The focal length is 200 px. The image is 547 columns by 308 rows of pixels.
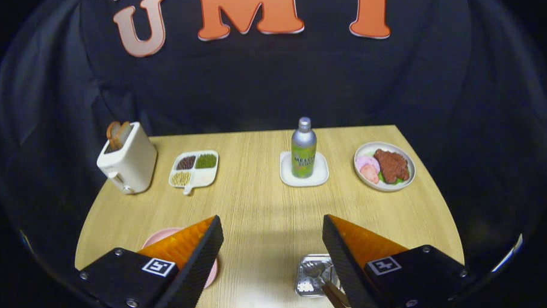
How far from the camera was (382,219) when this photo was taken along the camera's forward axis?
1.313 ft

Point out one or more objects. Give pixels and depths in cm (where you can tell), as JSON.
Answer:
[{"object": "pink plate", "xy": [165, 234]}, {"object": "wooden bench", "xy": [256, 199], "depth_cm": 49.2}, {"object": "silver wire holder", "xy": [309, 276]}]

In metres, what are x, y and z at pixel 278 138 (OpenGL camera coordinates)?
(0.018, 0.059, -0.678)

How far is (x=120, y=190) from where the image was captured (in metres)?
0.474

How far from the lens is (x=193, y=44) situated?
55.1cm

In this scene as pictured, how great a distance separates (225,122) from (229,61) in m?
0.302

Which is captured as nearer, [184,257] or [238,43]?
[184,257]

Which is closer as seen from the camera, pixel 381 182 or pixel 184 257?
pixel 184 257

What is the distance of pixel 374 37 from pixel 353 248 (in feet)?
2.354

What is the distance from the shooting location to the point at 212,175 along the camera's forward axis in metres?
0.548

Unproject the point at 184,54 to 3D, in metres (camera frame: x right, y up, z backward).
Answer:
(-0.331, 0.412, -0.583)

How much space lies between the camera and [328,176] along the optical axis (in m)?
0.513

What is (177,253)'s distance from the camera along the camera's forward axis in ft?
0.280

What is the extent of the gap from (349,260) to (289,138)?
1.983ft

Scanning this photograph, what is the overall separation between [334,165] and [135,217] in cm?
60.7

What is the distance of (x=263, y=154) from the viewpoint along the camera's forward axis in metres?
0.625

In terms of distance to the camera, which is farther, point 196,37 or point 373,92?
point 373,92

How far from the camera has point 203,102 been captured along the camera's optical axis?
74.3 centimetres
